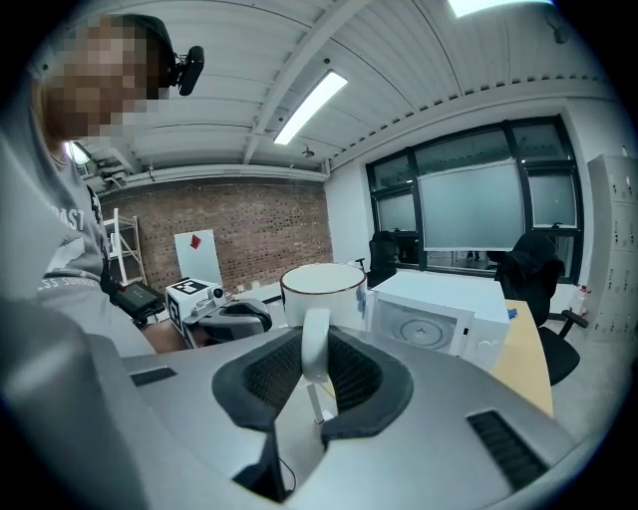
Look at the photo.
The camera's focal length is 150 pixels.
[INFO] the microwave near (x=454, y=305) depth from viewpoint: 0.3 meters
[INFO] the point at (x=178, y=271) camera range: 2.0 meters
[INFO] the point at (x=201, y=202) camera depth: 2.2 meters
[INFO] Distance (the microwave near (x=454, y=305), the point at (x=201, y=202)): 3.2 meters
